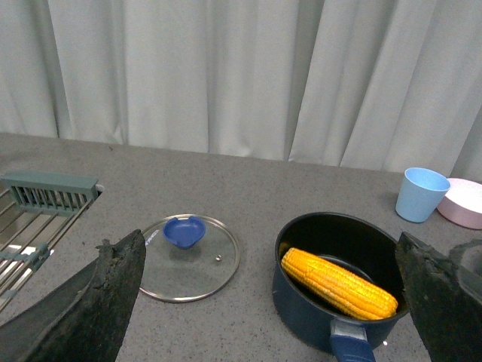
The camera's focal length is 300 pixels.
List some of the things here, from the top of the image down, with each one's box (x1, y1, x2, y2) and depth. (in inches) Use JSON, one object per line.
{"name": "light blue cup", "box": [395, 167, 450, 222], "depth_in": 20.6}
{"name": "gray dish rack", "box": [0, 170, 99, 311], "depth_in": 25.2}
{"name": "pink bowl", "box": [437, 178, 482, 229], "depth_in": 24.2}
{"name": "dark blue pot", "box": [273, 213, 409, 353], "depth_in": 17.2}
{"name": "glass pot lid", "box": [140, 214, 240, 302], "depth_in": 18.0}
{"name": "yellow corn cob", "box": [282, 247, 398, 320], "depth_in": 13.4}

